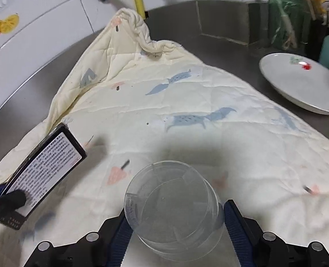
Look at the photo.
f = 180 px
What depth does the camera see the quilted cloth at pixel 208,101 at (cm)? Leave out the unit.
24.1
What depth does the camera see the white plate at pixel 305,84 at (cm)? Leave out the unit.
24.0
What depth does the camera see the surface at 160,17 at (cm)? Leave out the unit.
39.0
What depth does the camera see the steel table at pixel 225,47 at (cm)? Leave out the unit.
38.8
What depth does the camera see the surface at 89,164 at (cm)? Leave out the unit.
22.3
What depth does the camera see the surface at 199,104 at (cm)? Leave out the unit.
24.2
